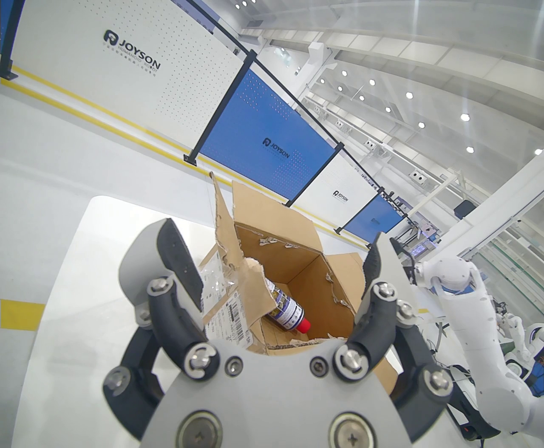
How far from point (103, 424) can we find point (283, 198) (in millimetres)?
2747

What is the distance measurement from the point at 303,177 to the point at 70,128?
228.4 cm

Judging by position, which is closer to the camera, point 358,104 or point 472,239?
point 472,239

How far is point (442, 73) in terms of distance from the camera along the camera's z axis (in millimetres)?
5530

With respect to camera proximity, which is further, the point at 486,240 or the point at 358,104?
the point at 358,104

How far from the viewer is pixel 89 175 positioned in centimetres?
117.8

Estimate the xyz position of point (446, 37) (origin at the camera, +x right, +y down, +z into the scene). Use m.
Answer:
(4.787, -5.326, 5.068)

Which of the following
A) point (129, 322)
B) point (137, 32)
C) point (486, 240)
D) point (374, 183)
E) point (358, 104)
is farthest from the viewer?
point (358, 104)

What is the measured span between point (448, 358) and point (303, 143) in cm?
342.8

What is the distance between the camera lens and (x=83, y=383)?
219 mm

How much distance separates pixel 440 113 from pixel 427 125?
0.56 metres

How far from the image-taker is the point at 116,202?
0.44 m

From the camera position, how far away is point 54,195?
3.113 feet

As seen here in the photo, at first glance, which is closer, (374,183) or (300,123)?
(300,123)

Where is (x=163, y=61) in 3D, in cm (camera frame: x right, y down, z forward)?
(-91.2, -130.4, 153.4)

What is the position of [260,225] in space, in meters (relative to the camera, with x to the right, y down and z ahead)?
(-0.037, 0.003, 0.443)

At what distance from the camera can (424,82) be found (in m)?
6.18

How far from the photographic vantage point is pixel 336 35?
7.23 m

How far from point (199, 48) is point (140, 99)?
65.6 centimetres

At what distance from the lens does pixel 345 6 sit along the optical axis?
6.09m

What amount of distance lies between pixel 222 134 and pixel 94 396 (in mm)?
2183

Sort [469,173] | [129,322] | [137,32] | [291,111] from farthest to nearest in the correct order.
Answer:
[469,173], [291,111], [137,32], [129,322]

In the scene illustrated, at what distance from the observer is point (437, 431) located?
156.2 cm
